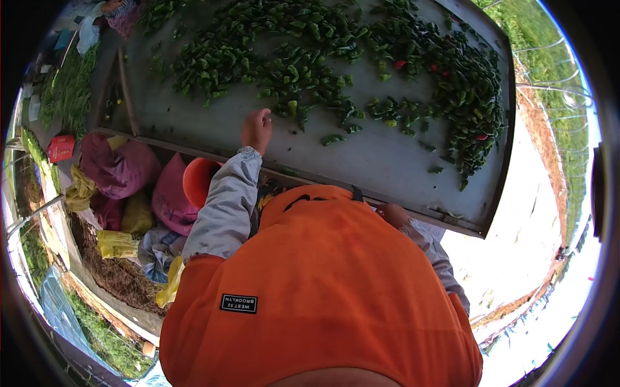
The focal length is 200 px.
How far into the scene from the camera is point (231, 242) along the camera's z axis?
0.315 m

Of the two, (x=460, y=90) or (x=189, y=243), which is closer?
(x=189, y=243)

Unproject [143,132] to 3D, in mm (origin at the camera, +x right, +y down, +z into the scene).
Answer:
(-617, -228, 547)

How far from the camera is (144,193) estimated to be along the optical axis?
119.6 cm

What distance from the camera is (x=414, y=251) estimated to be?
23.1 centimetres

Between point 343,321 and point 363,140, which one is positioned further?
point 363,140

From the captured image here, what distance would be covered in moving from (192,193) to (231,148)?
22.43 inches

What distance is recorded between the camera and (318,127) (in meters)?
0.552

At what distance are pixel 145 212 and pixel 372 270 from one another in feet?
5.190

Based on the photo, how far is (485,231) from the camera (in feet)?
2.151

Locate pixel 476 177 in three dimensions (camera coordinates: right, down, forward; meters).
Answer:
(0.725, -0.061, 0.597)

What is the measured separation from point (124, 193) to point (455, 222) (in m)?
1.885

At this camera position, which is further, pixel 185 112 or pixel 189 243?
pixel 185 112

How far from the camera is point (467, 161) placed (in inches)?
22.42

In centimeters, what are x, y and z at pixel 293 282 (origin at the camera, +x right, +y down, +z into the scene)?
(-1.1, 9.4, 19.0)

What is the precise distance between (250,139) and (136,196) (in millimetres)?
1463

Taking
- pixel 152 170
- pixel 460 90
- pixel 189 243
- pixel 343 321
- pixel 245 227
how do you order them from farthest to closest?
pixel 152 170
pixel 460 90
pixel 245 227
pixel 189 243
pixel 343 321

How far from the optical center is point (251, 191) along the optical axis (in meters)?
0.407

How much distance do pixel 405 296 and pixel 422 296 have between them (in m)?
0.025

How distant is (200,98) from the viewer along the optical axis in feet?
1.717

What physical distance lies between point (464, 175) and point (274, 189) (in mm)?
721

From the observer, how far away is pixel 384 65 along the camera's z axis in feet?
1.647

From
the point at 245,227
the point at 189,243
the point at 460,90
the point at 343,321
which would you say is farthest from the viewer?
the point at 460,90
